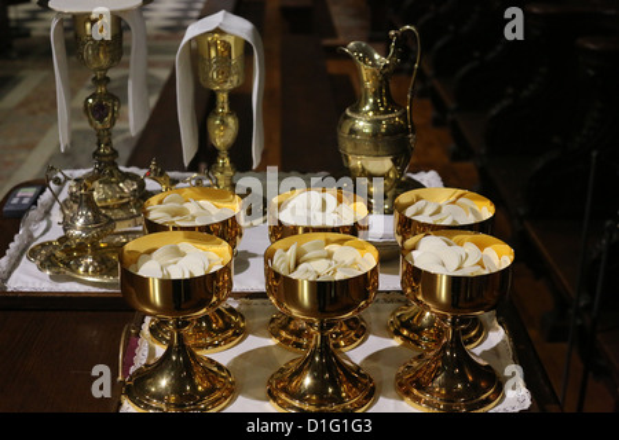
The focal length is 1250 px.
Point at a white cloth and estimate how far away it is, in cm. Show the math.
Location: (190, 85)
Opposite edges: (187, 164), (224, 11)
Span in pixels = sqrt((224 - 187)^2 + (164 - 11)^2) = 157 px
Physical span: about 20.6 cm
Depth = focal length * physical span / span in pixels = 1250 * 20.6 / 157 = 164.0 cm
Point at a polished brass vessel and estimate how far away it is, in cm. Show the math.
Location: (102, 121)
Opposite edges: (88, 14), (118, 226)
Span in pixels = sqrt((118 - 88)^2 + (226 - 14)^2) = 214 px
Physical span: about 29.0 cm
Depth = focal length * physical span / span in pixels = 1250 * 29.0 / 214 = 169.4 cm
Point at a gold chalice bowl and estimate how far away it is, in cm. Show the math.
Location: (178, 311)
Opposite edges: (171, 231), (182, 410)
Span in pixels = sqrt((182 - 171)^2 + (410 - 231)^2) = 179 px
Physical span: about 18.3 cm
Depth = focal length * physical span / span in pixels = 1250 * 18.3 / 179 = 127.8 cm
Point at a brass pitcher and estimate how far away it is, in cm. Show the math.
Location: (378, 121)
Opposite edges: (376, 212), (391, 30)
Span in pixels = sqrt((391 - 376)^2 + (212 - 30)^2) = 183 px
Physical span: about 22.9 cm
Depth = focal length * physical span / span in pixels = 1250 * 22.9 / 183 = 156.4 cm
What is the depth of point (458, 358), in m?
1.297
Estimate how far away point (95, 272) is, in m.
1.546
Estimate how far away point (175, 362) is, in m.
1.294
